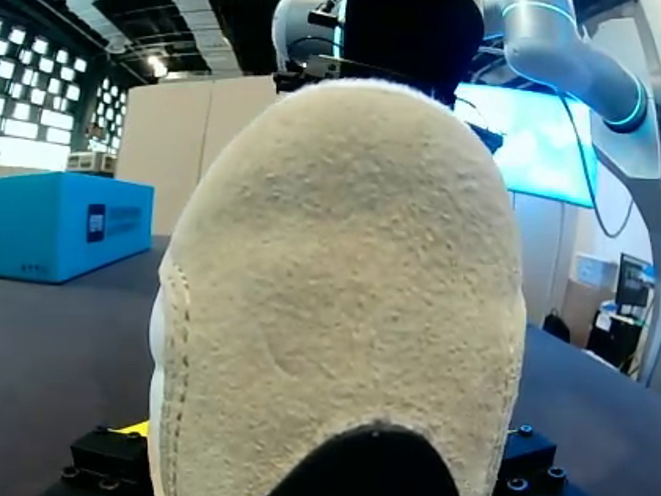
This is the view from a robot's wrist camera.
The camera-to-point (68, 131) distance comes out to 14.2 ft.
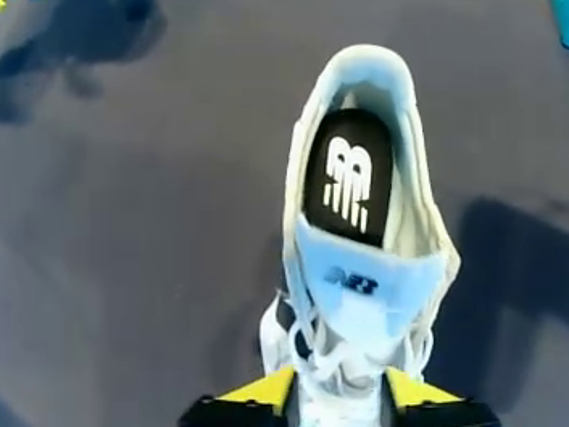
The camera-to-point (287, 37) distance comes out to 0.9 ft.
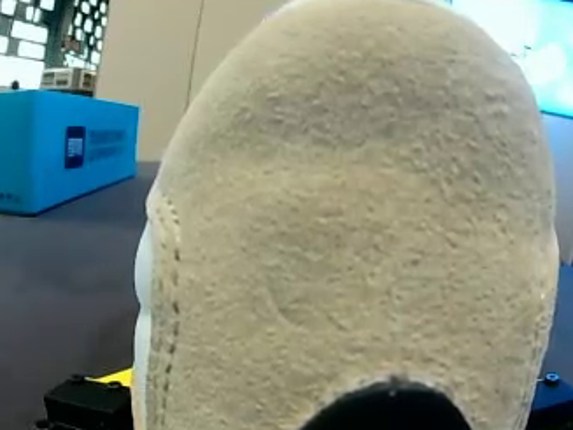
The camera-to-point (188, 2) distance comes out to 7.3 ft.
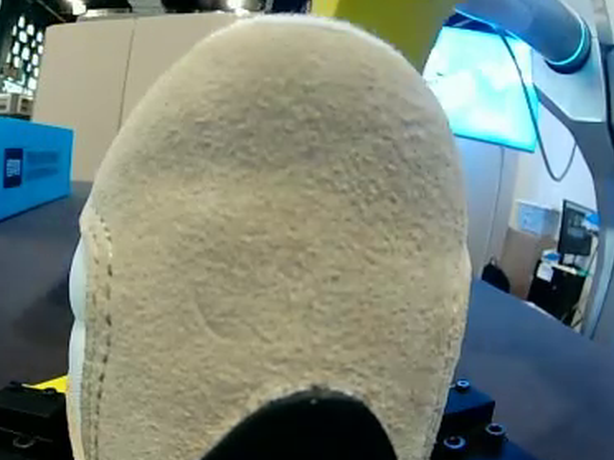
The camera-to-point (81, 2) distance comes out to 13.3 ft.
